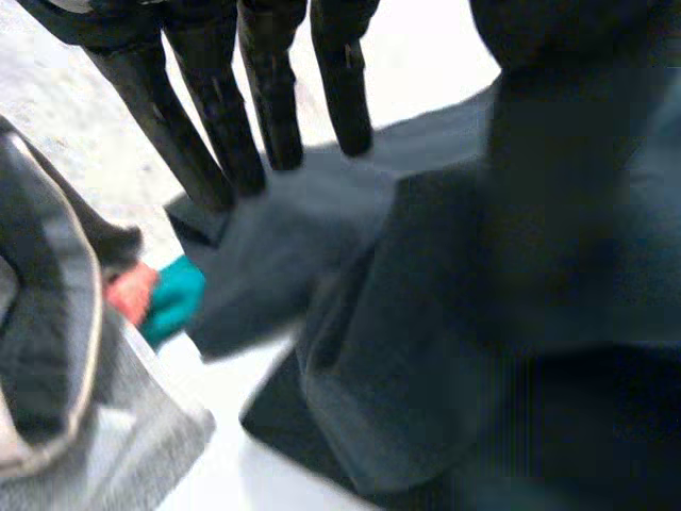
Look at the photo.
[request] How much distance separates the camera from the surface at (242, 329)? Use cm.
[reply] 30.8 centimeters
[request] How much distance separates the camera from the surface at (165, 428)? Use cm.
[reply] 24.7 centimeters
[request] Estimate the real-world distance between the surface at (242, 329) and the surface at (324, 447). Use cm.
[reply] 12.0 centimeters
